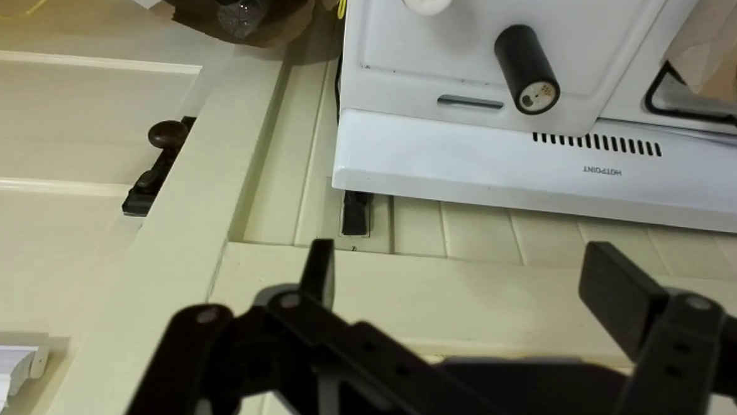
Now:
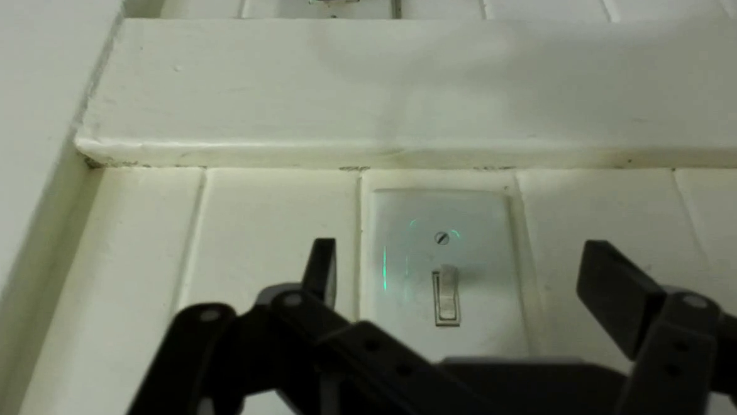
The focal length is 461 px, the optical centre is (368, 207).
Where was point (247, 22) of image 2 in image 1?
[303, 251]
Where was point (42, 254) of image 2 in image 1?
hidden
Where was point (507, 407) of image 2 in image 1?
on the gripper
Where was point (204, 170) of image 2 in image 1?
hidden
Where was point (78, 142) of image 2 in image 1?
hidden
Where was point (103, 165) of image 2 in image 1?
hidden
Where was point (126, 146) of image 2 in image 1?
hidden
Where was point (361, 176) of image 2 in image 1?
hidden
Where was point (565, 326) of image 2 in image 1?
out of view
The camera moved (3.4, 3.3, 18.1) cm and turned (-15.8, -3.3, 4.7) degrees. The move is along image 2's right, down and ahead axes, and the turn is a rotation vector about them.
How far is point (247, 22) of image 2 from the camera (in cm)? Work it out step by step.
Same point in image 1: (303, 251)
Lens distortion: small
With the camera's turn undone = (303, 251) rotated by (15.8, 3.3, -4.7) degrees = (328, 127)
Shift in y = 127 - 22 = 105 px
Pixels from centre = 127 - 207 = -80 px
Depth = (focal length * move down - pixels from centre * move ahead) / shift = (461 * 3.3 - (-80) * 18.1) / 105 = (1521.3 - (-1448)) / 105 = 2969.3 / 105 = 28.3 cm
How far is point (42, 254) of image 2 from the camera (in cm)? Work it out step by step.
Same point in image 1: hidden, so can't triangulate
Estimated depth: about 21.4 cm
